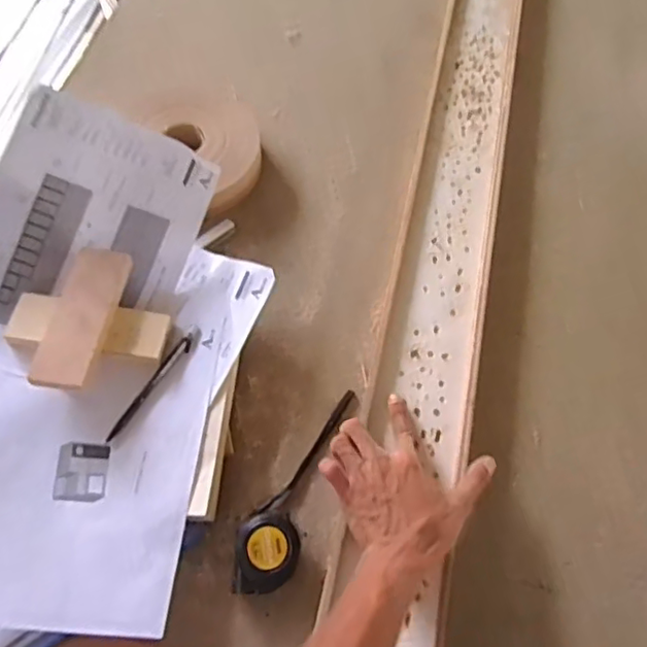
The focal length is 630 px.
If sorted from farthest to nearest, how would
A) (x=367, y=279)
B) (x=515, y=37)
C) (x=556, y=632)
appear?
1. (x=515, y=37)
2. (x=367, y=279)
3. (x=556, y=632)

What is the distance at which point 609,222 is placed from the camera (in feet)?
2.579

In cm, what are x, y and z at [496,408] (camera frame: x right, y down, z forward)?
(18.3, 8.9, 65.9)

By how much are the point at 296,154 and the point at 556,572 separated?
0.575m

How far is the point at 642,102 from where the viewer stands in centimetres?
88.1

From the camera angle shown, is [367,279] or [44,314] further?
[367,279]

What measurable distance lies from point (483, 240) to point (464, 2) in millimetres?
473

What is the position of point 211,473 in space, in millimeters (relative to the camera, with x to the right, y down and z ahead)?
(-104, 140, 612)

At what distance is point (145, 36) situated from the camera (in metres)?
0.932

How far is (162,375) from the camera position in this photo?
65.0cm

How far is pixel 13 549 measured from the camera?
1.884 ft

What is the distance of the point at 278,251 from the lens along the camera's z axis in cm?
75.5

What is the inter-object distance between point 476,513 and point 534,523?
0.065m

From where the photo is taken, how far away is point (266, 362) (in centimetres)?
69.2

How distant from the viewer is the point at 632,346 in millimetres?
700

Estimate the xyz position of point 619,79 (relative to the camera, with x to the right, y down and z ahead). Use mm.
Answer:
(446, -367, 890)

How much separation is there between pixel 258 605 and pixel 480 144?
1.994 ft

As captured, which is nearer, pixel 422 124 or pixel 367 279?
pixel 367 279

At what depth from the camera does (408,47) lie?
0.908 metres

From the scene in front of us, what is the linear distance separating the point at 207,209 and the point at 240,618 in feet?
1.378

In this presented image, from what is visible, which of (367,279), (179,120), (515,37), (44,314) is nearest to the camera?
(44,314)

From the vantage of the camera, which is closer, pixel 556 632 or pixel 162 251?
pixel 556 632

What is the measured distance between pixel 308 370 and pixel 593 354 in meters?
0.323
